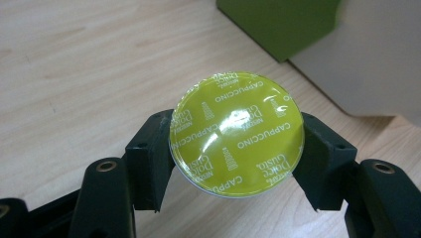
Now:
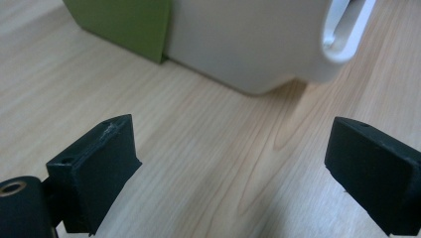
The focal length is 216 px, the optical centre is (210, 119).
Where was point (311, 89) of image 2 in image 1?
[393, 126]
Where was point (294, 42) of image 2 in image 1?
[420, 93]
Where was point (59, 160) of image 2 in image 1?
on the gripper
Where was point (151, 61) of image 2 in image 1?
[272, 58]
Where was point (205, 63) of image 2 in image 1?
[322, 77]
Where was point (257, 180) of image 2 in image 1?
hidden
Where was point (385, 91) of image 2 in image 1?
out of view
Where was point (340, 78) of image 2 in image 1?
[417, 127]
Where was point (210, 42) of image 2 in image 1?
[343, 66]
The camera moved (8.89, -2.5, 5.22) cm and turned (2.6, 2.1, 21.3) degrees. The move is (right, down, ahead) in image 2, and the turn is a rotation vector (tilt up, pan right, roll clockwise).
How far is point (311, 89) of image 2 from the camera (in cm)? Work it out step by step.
Same point in image 1: (393, 126)
Lens distortion: small
With the camera's turn undone = (393, 126) rotated by (-2.6, -2.1, -21.3) degrees = (371, 72)
Disparity in x = 371 - 311 = 60 px
Pixels from centre = 371 - 210 = 161 px
Depth = (focal length · move right - pixels from centre · move ahead) / disparity = (216 · 8.89 - 161 · 5.22) / 60 = (1920.24 - 840.42) / 60 = 1079.82 / 60 = 18.0 cm
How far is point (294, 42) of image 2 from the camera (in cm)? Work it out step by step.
Same point in image 1: (420, 93)
Lens distortion: small
With the camera's turn undone = (420, 93) rotated by (-2.6, -2.1, -21.3) degrees = (382, 34)
Disparity in x = 382 - 294 = 88 px
Pixels from centre = 382 - 210 = 172 px
Depth = (focal length · move right - pixels from centre · move ahead) / disparity = (216 · 8.89 - 172 · 5.22) / 88 = (1920.24 - 897.84) / 88 = 1022.4 / 88 = 11.6 cm
